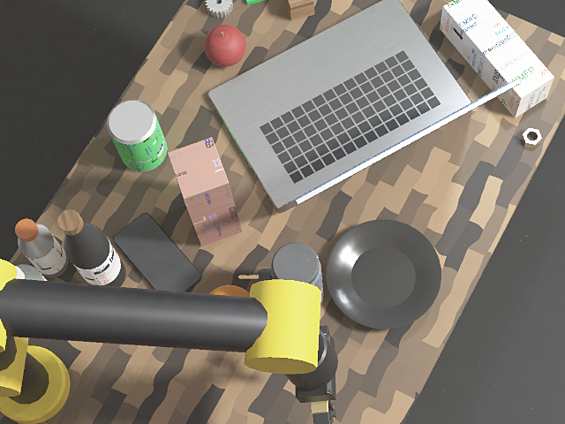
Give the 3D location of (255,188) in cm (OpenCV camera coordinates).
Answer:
(-4.2, -3.6, 167.5)

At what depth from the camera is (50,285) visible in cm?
117.6

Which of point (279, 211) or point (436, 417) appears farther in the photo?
point (436, 417)

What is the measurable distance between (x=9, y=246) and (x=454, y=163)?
3.742ft

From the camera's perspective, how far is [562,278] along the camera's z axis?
229.4 cm

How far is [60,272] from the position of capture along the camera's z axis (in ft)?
5.37

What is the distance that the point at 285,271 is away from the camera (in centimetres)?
146.4

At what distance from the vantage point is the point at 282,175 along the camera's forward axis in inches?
65.63

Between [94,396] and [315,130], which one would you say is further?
[315,130]

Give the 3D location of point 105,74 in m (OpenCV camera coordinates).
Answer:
(-0.414, -0.321, 2.538)

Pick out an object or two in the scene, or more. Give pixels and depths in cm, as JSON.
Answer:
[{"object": "key", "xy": [259, 276], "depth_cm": 161.9}, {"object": "box", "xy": [206, 191], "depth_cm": 146.9}]

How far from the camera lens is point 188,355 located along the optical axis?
1586 millimetres

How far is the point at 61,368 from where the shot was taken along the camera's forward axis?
155.5 cm

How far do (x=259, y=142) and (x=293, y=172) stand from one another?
2.94 inches

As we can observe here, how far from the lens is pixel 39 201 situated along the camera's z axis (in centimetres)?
243.1

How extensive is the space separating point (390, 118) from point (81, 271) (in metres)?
0.53

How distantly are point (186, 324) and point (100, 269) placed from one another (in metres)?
0.38

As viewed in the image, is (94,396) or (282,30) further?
(282,30)
